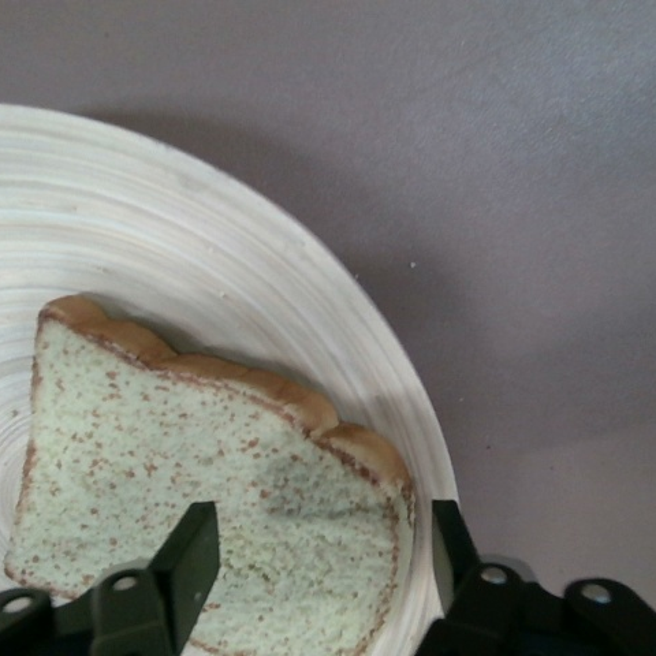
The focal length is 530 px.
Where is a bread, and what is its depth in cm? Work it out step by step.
Location: (144, 431)
Endpoints: (31, 433), (406, 569)
Size in the image = sqrt((406 - 31)^2 + (569 - 433)^2) = 399 px
True size: about 13.2 cm
Distance from the camera = focal length * true size / size in the image = 530 * 13.2 / 399 = 17.5 cm
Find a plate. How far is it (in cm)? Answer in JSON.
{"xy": [44, 205], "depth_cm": 16.1}
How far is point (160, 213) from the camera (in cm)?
15.9
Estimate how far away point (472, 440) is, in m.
0.21
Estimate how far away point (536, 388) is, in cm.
20.2
